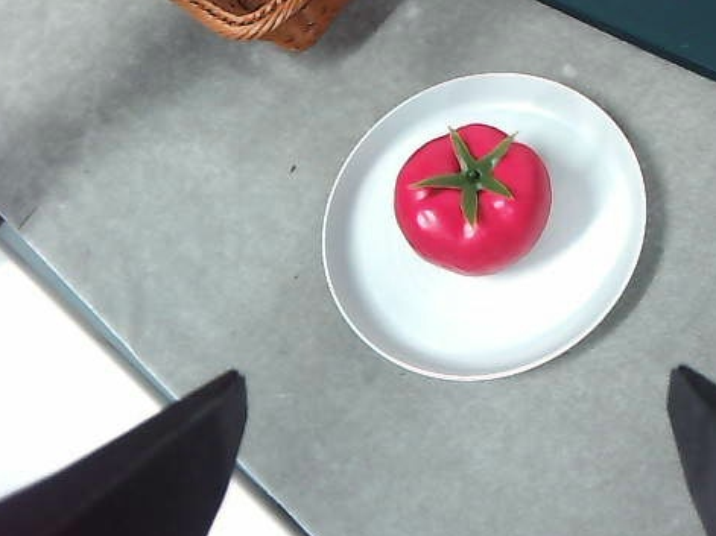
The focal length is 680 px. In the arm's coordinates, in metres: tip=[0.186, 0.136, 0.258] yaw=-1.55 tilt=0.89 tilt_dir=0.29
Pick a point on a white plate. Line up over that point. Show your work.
White plate: pixel (447, 325)
Going straight down, the gripper lands at: (609, 510)
Offset right in the image ≈ -0.077 m
Offset up in the image ≈ 0.094 m
Image right, in the arm's axes = (cos(yaw), sin(yaw)) = (cos(-1.55), sin(-1.55)) = (0.021, -1.000)
Image up, in the arm's axes = (-sin(yaw), cos(yaw)) = (1.000, 0.021)
Move = offset right × image right + offset up × image up = -0.077 × (0.021, -1.000) + 0.094 × (1.000, 0.021) = (0.092, 0.079) m
Goal = tip + move = (0.186, 0.136) + (0.092, 0.079) = (0.278, 0.215) m
Distance to move = √(0.092² + 0.079²) = 0.121 m
Lined up before moving (within 0.02 m)? 0.121 ≥ 0.02, so no
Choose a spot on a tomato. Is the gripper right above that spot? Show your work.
Tomato: pixel (473, 189)
Going straight down, the gripper lands at: (609, 510)
Offset right in the image ≈ -0.044 m
Offset up in the image ≈ 0.140 m
Image right, in the arm's axes = (cos(yaw), sin(yaw)) = (cos(-1.55), sin(-1.55)) = (0.021, -1.000)
Image up, in the arm's axes = (-sin(yaw), cos(yaw)) = (1.000, 0.021)
Move = offset right × image right + offset up × image up = -0.044 × (0.021, -1.000) + 0.140 × (1.000, 0.021) = (0.139, 0.047) m
Goal = tip + move = (0.186, 0.136) + (0.139, 0.047) = (0.325, 0.183) m
Distance to move = √(0.139² + 0.047²) = 0.147 m
Lined up (within 0.02 m)? 0.147 ≥ 0.02, so no
